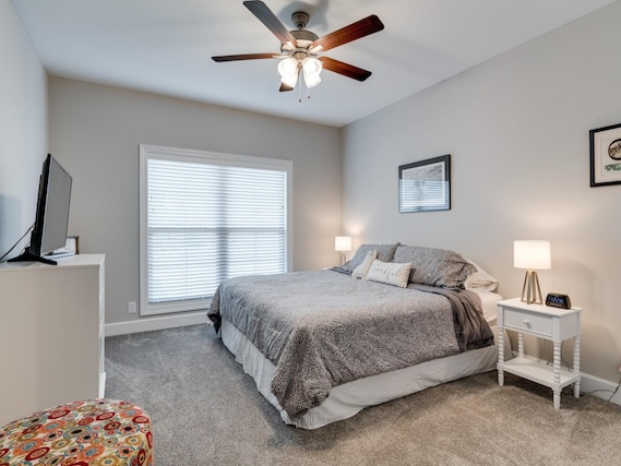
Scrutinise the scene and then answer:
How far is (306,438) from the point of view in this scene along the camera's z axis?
186 centimetres

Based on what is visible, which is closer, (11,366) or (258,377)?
(11,366)

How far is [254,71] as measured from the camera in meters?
3.21

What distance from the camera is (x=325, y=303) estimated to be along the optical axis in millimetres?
2353

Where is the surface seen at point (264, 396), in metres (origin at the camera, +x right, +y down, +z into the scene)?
(-0.32, 1.13, 2.29)

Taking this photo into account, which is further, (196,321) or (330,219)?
(330,219)

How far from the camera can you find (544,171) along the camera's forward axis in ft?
8.77

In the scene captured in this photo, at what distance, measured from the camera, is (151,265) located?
12.6 feet

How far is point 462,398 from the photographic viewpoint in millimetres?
2285

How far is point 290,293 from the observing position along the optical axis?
2753 millimetres

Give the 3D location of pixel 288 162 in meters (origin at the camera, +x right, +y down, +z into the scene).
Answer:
(-0.31, -1.00, 4.65)

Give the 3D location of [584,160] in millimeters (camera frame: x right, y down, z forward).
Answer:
(1999, -527, 2439)

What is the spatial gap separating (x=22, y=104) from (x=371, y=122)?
11.9 feet

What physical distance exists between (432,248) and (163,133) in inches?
130

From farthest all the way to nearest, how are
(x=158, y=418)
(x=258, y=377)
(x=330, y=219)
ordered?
(x=330, y=219) → (x=258, y=377) → (x=158, y=418)

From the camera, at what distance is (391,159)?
13.7ft

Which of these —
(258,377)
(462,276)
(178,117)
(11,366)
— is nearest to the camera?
(11,366)

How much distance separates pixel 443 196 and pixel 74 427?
134 inches

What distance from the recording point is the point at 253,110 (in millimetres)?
4318

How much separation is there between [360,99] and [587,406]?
3472 millimetres

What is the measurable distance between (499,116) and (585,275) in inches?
58.9

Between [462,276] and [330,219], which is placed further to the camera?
[330,219]

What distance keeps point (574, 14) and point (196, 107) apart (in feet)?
12.0
